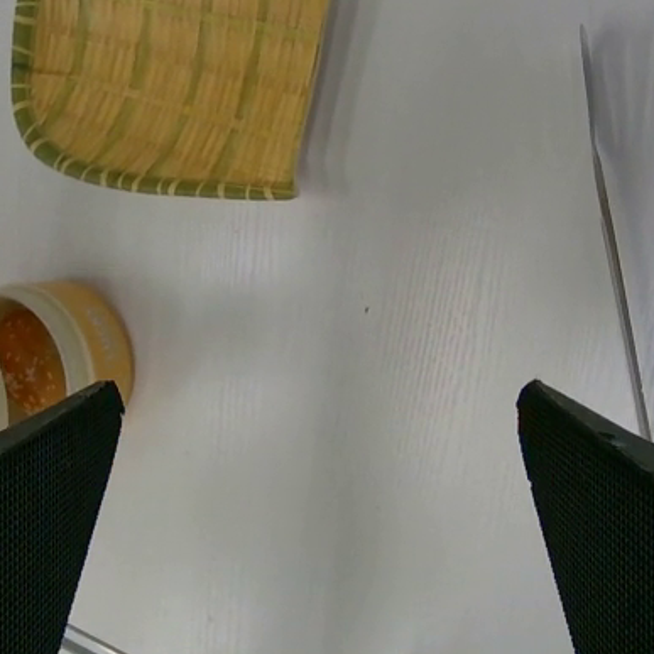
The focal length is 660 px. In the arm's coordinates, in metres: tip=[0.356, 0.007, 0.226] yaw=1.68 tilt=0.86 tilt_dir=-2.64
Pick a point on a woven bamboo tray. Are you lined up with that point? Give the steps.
Woven bamboo tray: pixel (171, 9)
Where the gripper would land if lowered vertically: (483, 308)
Gap right in the image ≈ -0.185 m
Gap up in the image ≈ 0.169 m
Image right, in the arm's axes = (cos(yaw), sin(yaw)) = (cos(1.68), sin(1.68)) = (-0.109, 0.994)
Image up, in the arm's axes = (-sin(yaw), cos(yaw)) = (-0.994, -0.109)
Move = gap right × image right + gap up × image up = -0.185 × (-0.109, 0.994) + 0.169 × (-0.994, -0.109) = (-0.148, -0.202) m
Target = tip + move = (0.356, 0.007) + (-0.148, -0.202) = (0.208, -0.195) m
Length of the move = √((-0.148)² + (-0.202)²) = 0.250 m
Lined up (within 0.02 m)? 0.250 ≥ 0.02, so no
